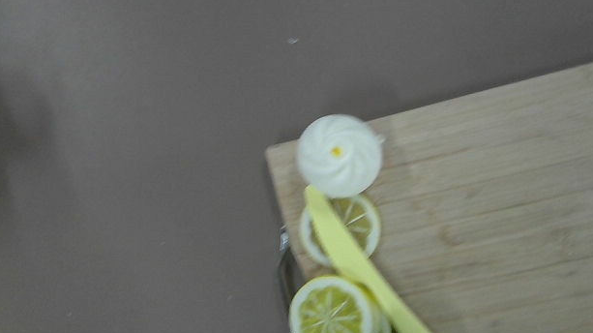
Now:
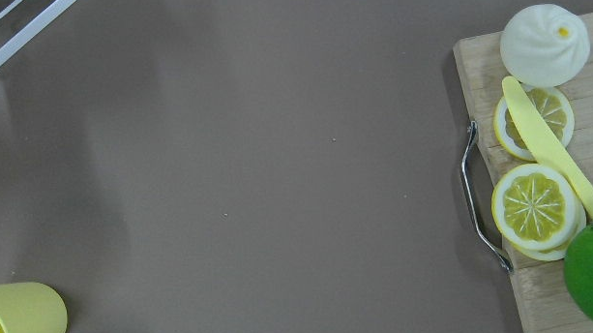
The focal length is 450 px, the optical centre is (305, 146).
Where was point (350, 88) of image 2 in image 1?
[177, 197]
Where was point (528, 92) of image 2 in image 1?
[332, 200]
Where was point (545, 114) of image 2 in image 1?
[348, 222]
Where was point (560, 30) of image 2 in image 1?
[334, 150]
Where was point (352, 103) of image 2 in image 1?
[179, 211]
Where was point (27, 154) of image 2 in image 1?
out of view
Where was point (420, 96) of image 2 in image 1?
[241, 201]
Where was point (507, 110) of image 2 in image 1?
[311, 219]
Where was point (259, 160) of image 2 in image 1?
[99, 270]
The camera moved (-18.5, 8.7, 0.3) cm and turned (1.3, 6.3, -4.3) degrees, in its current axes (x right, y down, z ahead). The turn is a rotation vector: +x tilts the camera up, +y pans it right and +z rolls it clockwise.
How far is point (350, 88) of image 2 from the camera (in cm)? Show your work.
In image 1: (177, 197)
Lens distortion: small
Corrected for the turn = (177, 197) rotated by (-1.3, -6.3, 4.3) degrees = (117, 198)
Shift in x = 117 - 350 = -233 px
Pixels from centre = 117 - 305 = -188 px
Depth = (focal length × move right - pixels from centre × move ahead) / shift = (450 × (-18.5) - (-188) × 0.3) / (-233) = (-8325 - (-56.4)) / (-233) = -8268.6 / (-233) = 35.5 cm
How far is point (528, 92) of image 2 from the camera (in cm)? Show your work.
In image 1: (332, 200)
Lens distortion: small
Corrected for the turn = (332, 200) rotated by (-1.3, -6.3, 4.3) degrees = (278, 210)
Shift in x = 278 - 528 = -250 px
Pixels from centre = 278 - 305 = -27 px
Depth = (focal length × move right - pixels from centre × move ahead) / shift = (450 × (-18.5) - (-27) × 0.3) / (-250) = (-8325 - (-8.1)) / (-250) = -8316.9 / (-250) = 33.3 cm
